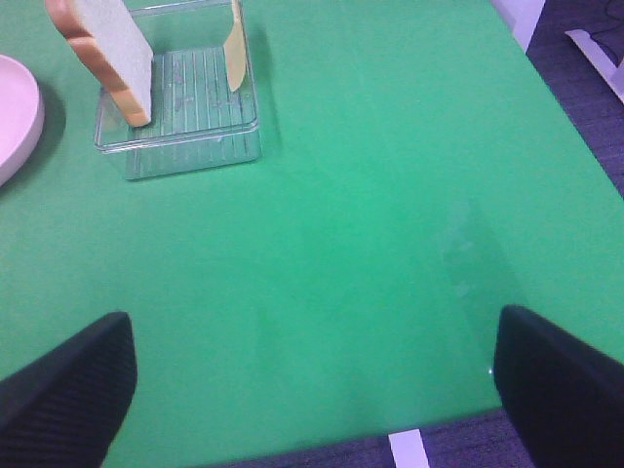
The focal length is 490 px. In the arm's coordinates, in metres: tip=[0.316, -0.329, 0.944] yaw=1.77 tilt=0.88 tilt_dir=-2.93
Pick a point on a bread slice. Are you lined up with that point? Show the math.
Bread slice: pixel (98, 28)
Going straight down, the gripper lands at: (309, 433)
Offset right in the picture: about -0.166 m
Offset up in the picture: about 0.292 m
Picture right, in the arm's axes = (cos(yaw), sin(yaw)) = (cos(1.77), sin(1.77)) = (-0.198, 0.980)
Picture up, in the arm's axes = (-sin(yaw), cos(yaw)) = (-0.980, -0.198)
Move = offset right * picture right + offset up * picture up = -0.166 * (-0.198, 0.980) + 0.292 * (-0.980, -0.198) = (-0.253, -0.220) m
New position = tip + move = (0.316, -0.329) + (-0.253, -0.220) = (0.063, -0.549) m
Length of the move = sqrt((-0.253)^2 + (-0.220)^2) = 0.335 m
Lined up (within 0.02 m)? 0.335 >= 0.02, so no
